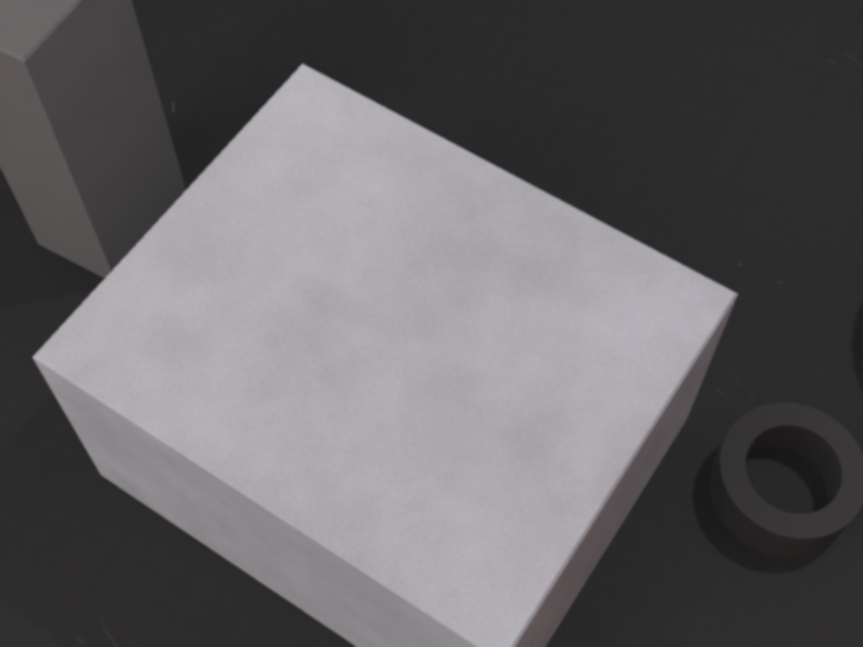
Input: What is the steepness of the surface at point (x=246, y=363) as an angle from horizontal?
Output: approximately 0 deg
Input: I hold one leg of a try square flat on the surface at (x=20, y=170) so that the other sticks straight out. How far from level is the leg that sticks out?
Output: approximately 0 deg
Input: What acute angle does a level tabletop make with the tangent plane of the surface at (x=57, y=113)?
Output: approximately 90 deg
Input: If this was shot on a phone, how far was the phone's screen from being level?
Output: approximately 29 deg
